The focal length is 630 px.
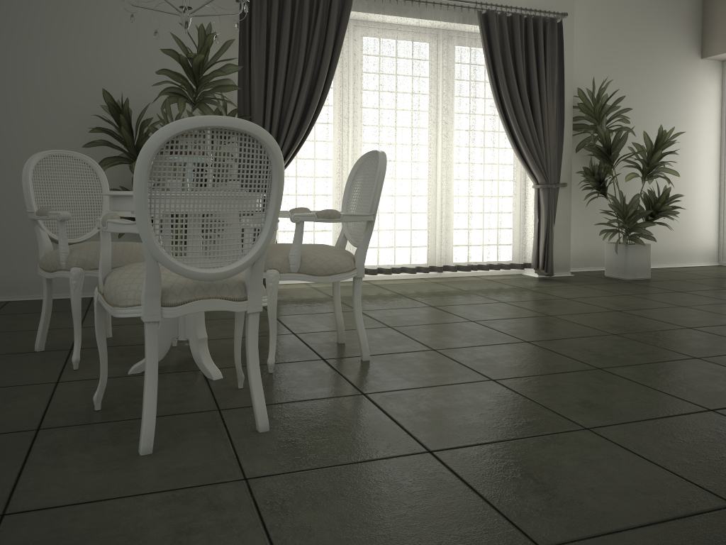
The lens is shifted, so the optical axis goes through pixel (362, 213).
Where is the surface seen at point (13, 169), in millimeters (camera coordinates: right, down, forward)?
(-2678, -337, 4801)

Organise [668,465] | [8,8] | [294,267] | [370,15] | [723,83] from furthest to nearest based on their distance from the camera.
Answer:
[723,83] → [370,15] → [8,8] → [294,267] → [668,465]

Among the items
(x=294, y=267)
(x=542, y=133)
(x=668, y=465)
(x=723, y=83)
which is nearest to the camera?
(x=668, y=465)

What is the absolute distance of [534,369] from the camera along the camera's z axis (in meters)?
2.97

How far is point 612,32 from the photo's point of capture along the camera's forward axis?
7.08 m

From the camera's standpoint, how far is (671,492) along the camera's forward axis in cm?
173

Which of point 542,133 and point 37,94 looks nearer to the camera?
point 37,94

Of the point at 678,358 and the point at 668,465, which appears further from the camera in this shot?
the point at 678,358

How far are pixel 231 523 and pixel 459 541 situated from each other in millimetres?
560

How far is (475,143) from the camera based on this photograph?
19.9 ft

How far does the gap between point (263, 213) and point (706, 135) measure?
23.5 feet

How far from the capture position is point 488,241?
6127 mm

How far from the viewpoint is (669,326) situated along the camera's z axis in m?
3.99

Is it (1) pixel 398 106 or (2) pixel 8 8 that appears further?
(1) pixel 398 106

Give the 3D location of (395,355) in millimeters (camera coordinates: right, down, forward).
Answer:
(166, 730, 3223)

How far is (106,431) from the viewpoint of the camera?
216cm

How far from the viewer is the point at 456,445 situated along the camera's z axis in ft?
6.74

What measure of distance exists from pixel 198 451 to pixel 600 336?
256cm

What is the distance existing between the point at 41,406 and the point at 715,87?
7.95m

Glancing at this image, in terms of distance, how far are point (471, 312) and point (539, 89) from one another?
9.02 feet

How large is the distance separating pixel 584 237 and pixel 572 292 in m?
1.76

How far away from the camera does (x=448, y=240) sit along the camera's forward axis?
6.08 m

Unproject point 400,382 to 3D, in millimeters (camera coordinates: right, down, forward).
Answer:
(166, 742, 2742)
